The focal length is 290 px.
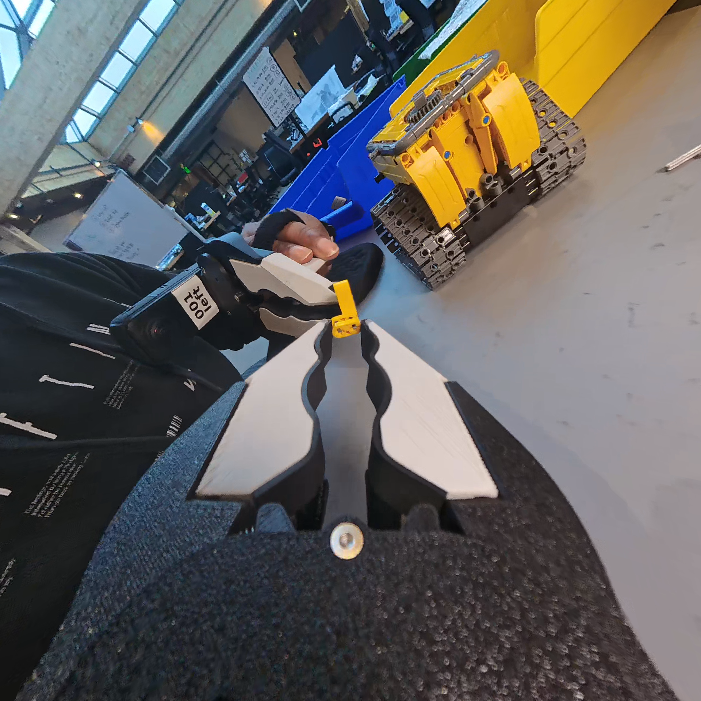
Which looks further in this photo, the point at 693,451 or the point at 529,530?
the point at 693,451

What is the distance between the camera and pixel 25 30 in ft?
12.470

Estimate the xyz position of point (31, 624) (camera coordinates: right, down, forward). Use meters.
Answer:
(-0.175, 0.151, 0.161)

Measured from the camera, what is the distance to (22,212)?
14.935 ft

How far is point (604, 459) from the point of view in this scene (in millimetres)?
128

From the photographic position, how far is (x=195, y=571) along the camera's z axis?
4.8cm

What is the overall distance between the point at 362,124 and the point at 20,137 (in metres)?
5.749

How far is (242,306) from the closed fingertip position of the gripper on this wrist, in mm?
129

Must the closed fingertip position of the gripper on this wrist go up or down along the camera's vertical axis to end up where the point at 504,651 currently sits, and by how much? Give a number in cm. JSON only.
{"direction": "down", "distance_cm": 5.6}

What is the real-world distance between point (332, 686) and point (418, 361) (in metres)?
0.082

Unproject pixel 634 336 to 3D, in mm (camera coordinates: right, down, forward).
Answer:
(144, -7, 149)

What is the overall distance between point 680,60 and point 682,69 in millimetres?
21

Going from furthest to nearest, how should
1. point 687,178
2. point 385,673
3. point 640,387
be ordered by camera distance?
point 687,178 > point 640,387 > point 385,673

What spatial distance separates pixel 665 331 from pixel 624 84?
11.63 inches

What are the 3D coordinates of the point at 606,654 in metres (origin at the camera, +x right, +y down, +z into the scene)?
(0.035, 0.042, 0.040)

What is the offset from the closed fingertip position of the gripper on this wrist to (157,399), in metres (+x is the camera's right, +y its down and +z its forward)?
(-0.177, 0.059, 0.118)

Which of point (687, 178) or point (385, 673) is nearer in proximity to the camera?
point (385, 673)

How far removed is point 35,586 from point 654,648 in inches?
11.39

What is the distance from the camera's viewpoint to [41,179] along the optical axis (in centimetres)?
472.5

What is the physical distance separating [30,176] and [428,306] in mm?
6289

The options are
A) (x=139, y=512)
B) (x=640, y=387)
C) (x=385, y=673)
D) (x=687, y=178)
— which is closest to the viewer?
(x=385, y=673)

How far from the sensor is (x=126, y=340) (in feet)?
0.701

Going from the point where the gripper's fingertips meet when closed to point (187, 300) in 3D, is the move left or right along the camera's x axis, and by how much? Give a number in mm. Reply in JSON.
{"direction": "left", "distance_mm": 138}

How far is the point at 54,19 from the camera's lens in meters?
3.368

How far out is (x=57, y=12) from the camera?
3.348m

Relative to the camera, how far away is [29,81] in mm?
3551

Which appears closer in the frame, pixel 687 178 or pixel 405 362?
pixel 405 362
